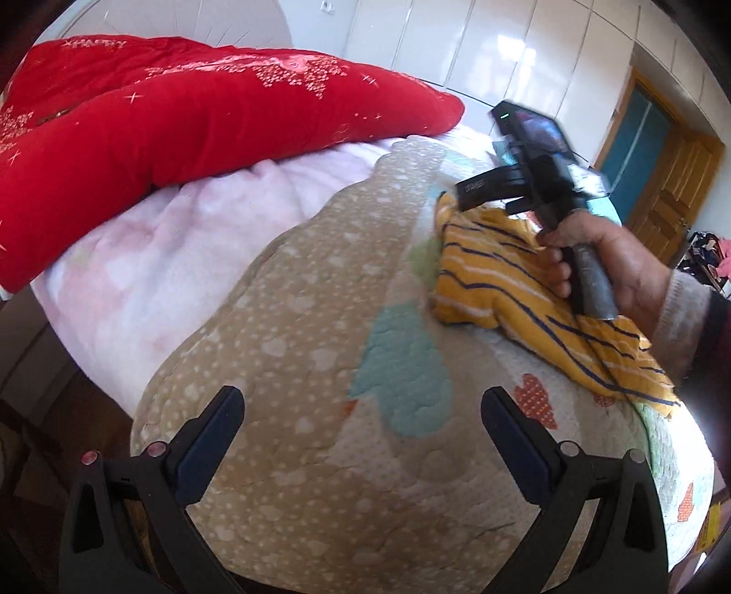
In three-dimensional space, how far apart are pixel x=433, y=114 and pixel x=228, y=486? 81.6 centimeters
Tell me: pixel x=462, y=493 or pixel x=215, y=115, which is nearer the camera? pixel x=462, y=493
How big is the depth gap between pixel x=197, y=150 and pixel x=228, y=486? 12.0 centimeters
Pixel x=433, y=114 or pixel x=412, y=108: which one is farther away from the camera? pixel x=433, y=114
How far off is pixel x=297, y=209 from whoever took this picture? 25.7 centimeters
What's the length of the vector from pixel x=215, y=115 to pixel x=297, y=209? 14.2 centimeters
